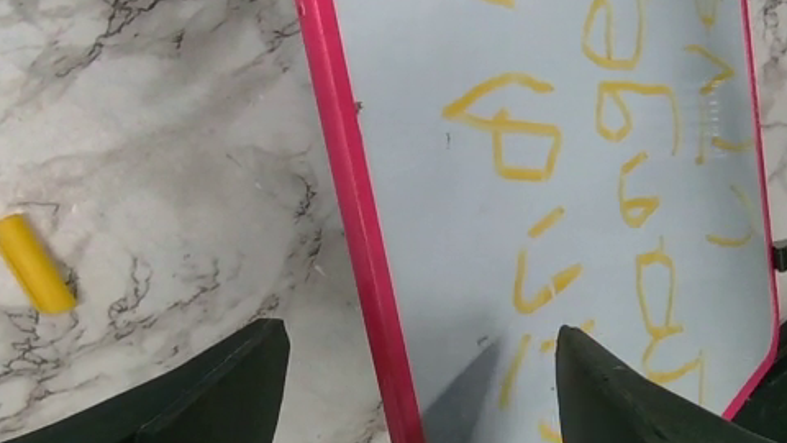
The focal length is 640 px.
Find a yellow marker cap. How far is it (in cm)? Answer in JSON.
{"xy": [35, 263], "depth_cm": 24.9}
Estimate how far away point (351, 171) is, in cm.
13.0
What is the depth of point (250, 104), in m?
0.276
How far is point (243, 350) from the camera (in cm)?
12.1
